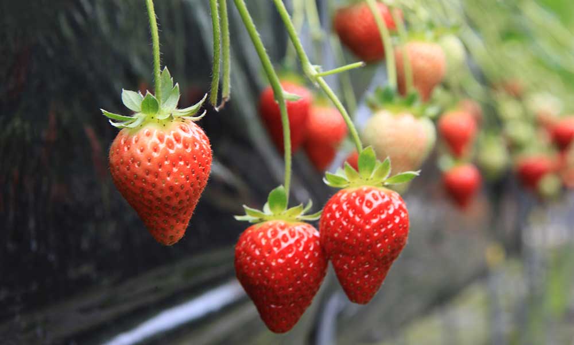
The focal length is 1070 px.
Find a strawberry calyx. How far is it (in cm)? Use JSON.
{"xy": [154, 106], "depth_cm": 33.3}
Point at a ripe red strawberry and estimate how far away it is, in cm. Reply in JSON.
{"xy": [161, 160], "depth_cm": 32.9}
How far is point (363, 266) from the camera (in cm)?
37.4
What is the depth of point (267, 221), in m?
0.389
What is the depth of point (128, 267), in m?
0.498
